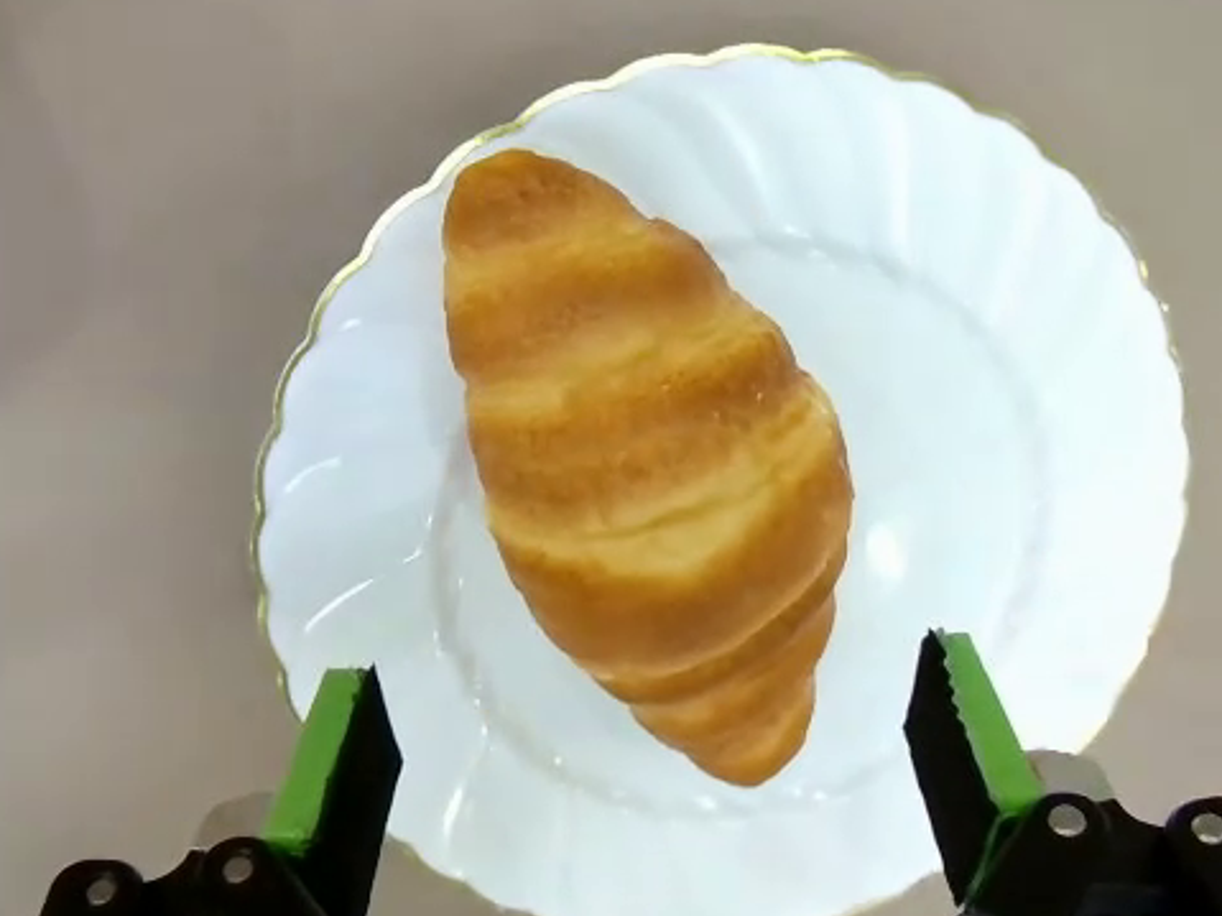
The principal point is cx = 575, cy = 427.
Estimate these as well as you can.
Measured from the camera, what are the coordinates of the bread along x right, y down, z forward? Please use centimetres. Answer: (1.4, 0.4, 15.5)
